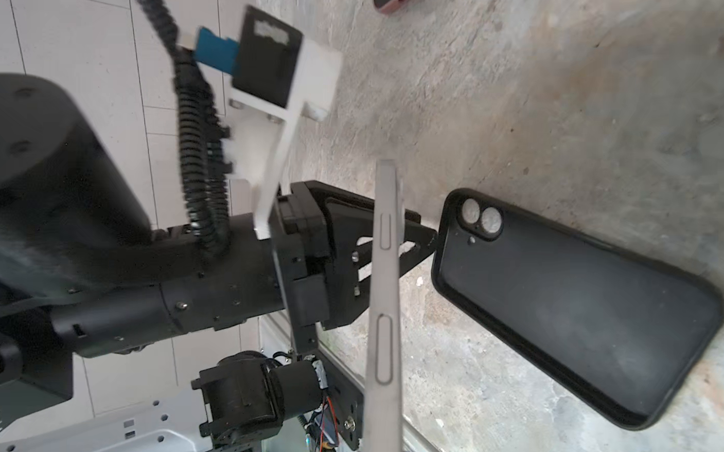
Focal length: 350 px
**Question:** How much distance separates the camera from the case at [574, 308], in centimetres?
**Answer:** Around 17.8 cm.

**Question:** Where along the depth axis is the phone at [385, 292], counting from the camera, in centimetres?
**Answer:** That's 8.6 cm.

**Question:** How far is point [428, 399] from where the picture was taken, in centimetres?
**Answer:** Somewhere near 27.7 cm.

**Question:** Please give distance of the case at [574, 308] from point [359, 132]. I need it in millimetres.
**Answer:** My estimate is 243 mm.

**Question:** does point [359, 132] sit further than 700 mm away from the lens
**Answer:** nope

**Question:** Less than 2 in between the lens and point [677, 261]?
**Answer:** nope

